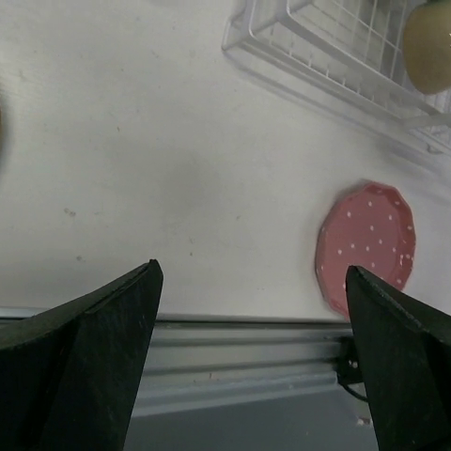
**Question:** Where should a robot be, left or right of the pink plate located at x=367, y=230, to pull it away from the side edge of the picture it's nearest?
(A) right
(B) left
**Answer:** (B)

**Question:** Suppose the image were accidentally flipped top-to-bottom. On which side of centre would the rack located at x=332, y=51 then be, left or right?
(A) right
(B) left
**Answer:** (A)

